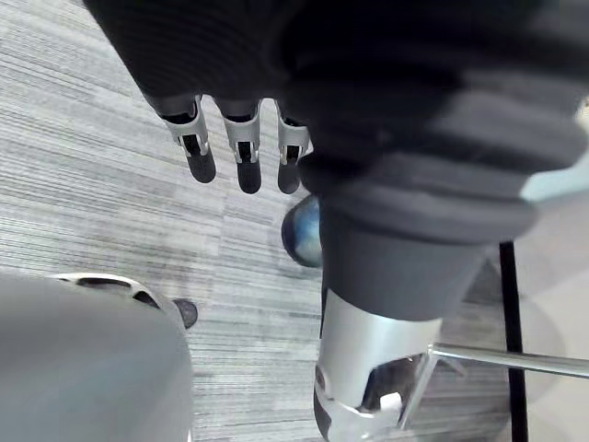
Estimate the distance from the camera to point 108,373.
0.116 metres.
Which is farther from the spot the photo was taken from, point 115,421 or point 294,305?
Point 294,305.
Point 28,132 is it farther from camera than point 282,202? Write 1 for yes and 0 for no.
0
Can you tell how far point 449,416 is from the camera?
0.808 metres.
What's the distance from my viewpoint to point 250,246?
0.616 metres.
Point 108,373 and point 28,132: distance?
0.556 metres.
